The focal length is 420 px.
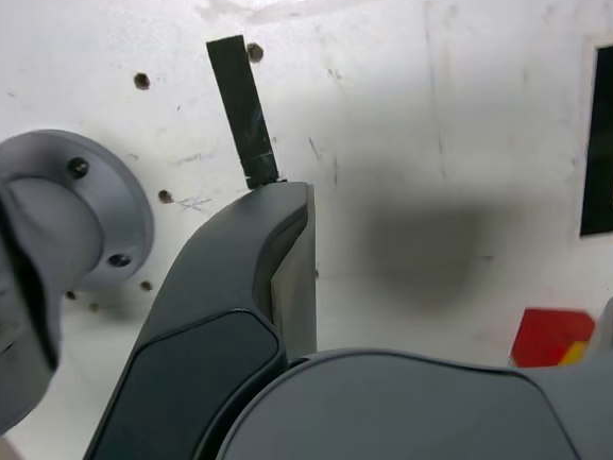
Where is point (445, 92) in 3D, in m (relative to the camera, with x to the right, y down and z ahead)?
(0.070, -0.069, 0.211)

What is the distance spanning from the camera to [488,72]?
20.6cm

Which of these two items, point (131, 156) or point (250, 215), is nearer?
point (250, 215)

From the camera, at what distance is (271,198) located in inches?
4.43

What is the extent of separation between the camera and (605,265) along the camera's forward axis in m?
0.245

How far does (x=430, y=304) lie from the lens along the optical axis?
0.873ft

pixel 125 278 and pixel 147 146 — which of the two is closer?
pixel 147 146

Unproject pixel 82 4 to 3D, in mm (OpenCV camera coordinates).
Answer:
(-112, -112, 205)

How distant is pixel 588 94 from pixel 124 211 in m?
0.252

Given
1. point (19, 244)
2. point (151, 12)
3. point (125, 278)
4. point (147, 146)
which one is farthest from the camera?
point (125, 278)

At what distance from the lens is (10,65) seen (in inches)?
8.66

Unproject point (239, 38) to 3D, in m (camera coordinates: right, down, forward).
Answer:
(-0.033, -0.095, 0.207)

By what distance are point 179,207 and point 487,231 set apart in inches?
7.17

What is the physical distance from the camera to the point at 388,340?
0.281 metres

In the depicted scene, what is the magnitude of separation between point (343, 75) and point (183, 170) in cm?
10.3

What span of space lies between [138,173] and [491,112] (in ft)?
0.642

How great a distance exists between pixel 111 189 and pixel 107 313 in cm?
10.3

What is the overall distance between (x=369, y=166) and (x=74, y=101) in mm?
166

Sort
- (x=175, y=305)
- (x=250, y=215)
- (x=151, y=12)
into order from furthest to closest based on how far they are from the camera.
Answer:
(x=151, y=12)
(x=250, y=215)
(x=175, y=305)

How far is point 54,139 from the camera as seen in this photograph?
0.734ft

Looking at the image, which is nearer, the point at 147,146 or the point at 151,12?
the point at 151,12

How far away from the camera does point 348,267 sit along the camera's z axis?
0.848 feet

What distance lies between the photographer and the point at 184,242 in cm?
25.8
